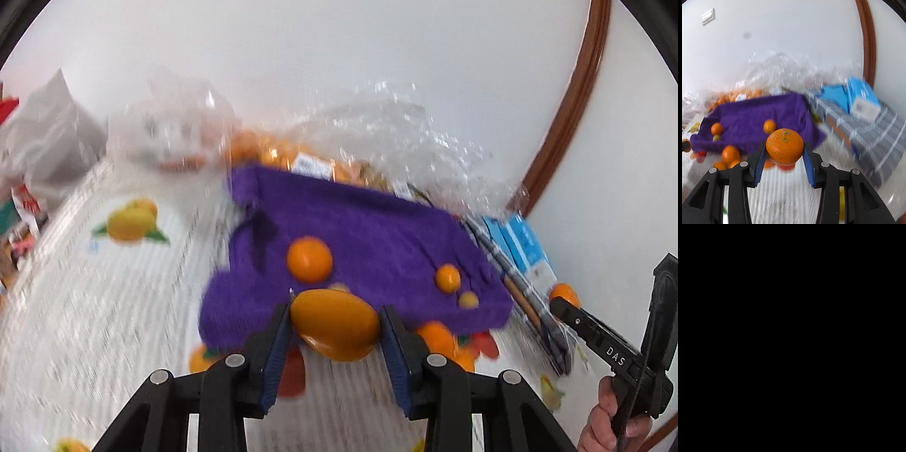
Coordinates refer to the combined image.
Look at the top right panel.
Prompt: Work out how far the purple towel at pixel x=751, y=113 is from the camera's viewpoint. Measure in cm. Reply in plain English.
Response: The range from the camera to the purple towel at pixel x=751, y=113 is 35.6 centimetres.

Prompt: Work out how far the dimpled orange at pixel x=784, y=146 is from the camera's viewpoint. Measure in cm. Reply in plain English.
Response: The range from the camera to the dimpled orange at pixel x=784, y=146 is 10.0 centimetres.

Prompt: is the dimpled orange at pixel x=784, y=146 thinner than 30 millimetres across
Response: No

